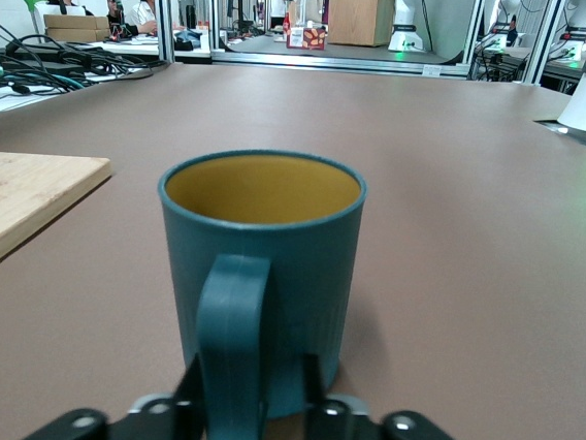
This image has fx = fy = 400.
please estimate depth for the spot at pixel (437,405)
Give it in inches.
about 7.0 in
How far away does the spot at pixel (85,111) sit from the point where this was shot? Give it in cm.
about 67.0 cm
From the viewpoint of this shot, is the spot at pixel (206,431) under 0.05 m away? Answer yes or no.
no
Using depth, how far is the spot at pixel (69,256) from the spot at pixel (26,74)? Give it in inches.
about 30.6 in
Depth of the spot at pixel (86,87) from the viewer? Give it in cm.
about 90.3 cm
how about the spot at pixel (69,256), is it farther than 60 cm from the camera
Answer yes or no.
no
